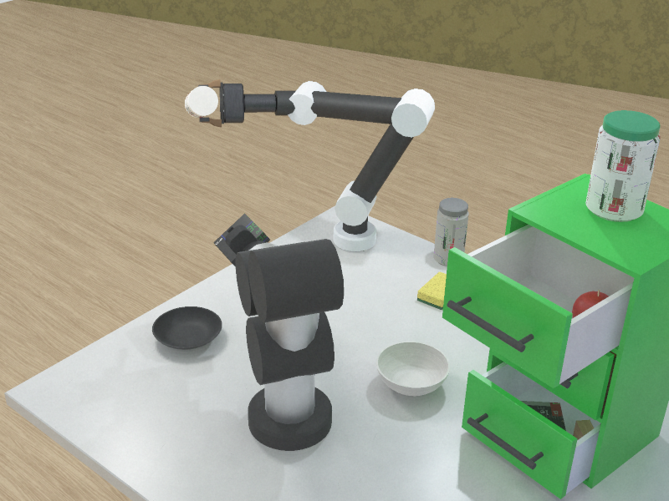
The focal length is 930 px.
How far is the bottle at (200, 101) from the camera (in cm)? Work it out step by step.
Actual size ≈ 6.7 cm
Edges: (187, 109), (216, 94)
Size in pixels = √((216 − 187)² + (109 − 94)²) = 33 px
Depth = focal length × actual size / size in pixels = 930 × 6.7 / 33 = 188.8 cm
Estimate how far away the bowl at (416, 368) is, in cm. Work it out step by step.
Actual size ≈ 12.8 cm
Edges: (377, 368), (449, 368)
Size in pixels = 449 − 377 = 72 px
Depth = focal length × actual size / size in pixels = 930 × 12.8 / 72 = 165.3 cm
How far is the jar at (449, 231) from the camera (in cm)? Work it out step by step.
Actual size ≈ 6.3 cm
Edges: (436, 230), (466, 233)
Size in pixels = √((466 − 436)² + (233 − 230)²) = 30 px
Depth = focal length × actual size / size in pixels = 930 × 6.3 / 30 = 195.3 cm
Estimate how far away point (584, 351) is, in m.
1.27
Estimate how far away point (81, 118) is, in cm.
452.8
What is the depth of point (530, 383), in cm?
163.7
